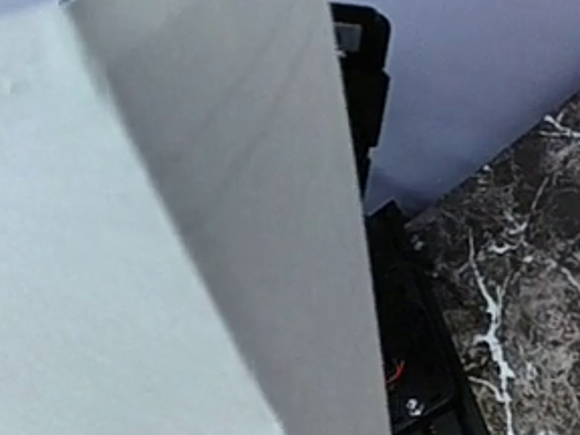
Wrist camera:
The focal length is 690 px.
Input: Please report the distance between the lens and the point at x=540, y=282. [inches] Just the number.
Output: 21.3
Input: Quick one: the point at x=399, y=141 or the point at x=566, y=327, which is farther out from the camera?
Output: point at x=399, y=141
Input: Is the camera more than 10 inches away from the point at x=526, y=248? Yes or no?
Output: Yes
Input: Determine whether the point at x=433, y=343 is located at a distance greater than 9.1 inches from the camera. Yes or no?
Output: Yes
Input: From where this photo was taken, how far away is the point at x=433, y=270, in inches? Just the number.
Output: 25.5
